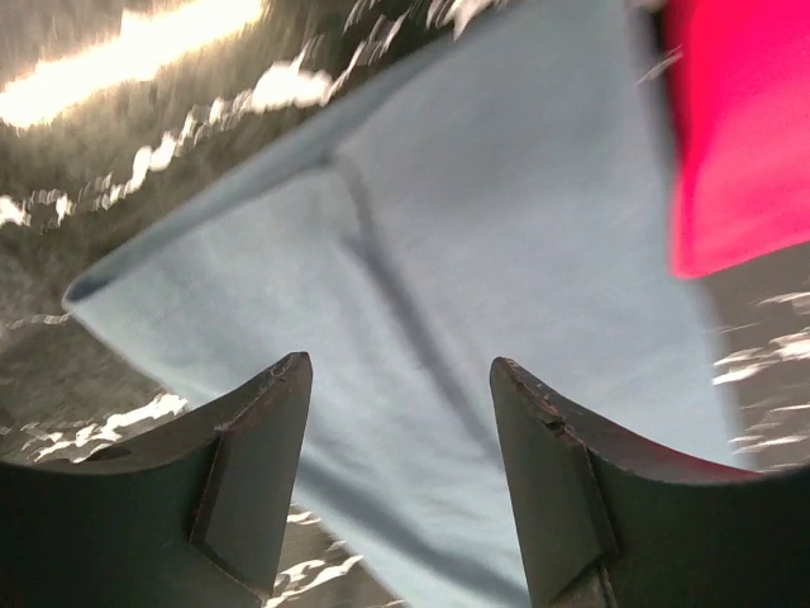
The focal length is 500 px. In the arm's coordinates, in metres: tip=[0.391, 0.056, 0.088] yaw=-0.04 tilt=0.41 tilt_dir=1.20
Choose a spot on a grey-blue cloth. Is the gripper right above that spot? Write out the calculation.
Grey-blue cloth: at (465, 214)
Going straight down, the gripper lands at: (377, 271)
Offset right in the image ~ 0.037 m
Offset up in the image ~ 0.026 m
Image right, in the arm's axes = (cos(yaw), sin(yaw)) = (cos(-0.04), sin(-0.04)) = (0.999, -0.040)
Image up, in the arm's axes = (-sin(yaw), cos(yaw)) = (0.040, 0.999)
Move = offset right * image right + offset up * image up = 0.037 * (0.999, -0.040) + 0.026 * (0.040, 0.999) = (0.038, 0.024) m
New position = tip + move = (0.391, 0.056) + (0.038, 0.024) = (0.429, 0.080) m
Length of the move = sqrt(0.038**2 + 0.024**2) = 0.045 m
Lined up (within 0.02 m)? 0.045 >= 0.02, so no
